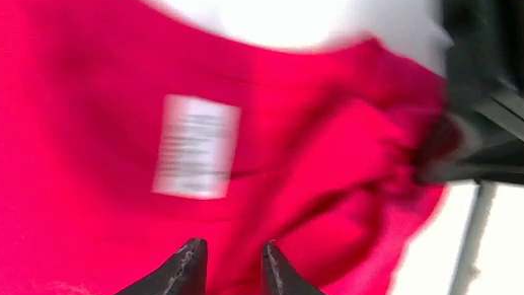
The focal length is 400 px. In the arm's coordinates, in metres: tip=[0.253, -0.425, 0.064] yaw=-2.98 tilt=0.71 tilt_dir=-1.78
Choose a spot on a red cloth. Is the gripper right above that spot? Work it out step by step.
Red cloth: at (52, 69)
Going straight down, the gripper lands at: (209, 224)
Offset right in the image ~ -0.061 m
Offset up in the image ~ 0.067 m
Image right, in the arm's axes = (cos(yaw), sin(yaw)) = (cos(-2.98), sin(-2.98)) = (-0.987, -0.161)
Image up, in the arm's axes = (-sin(yaw), cos(yaw)) = (0.161, -0.987)
Move = offset right * image right + offset up * image up = -0.061 * (-0.987, -0.161) + 0.067 * (0.161, -0.987) = (0.071, -0.056) m
Target = tip + move = (0.253, -0.425) + (0.071, -0.056) = (0.324, -0.481) m
Length of the move = sqrt(0.071**2 + (-0.056)**2) = 0.090 m
Lined up (within 0.02 m)? 0.090 >= 0.02, so no
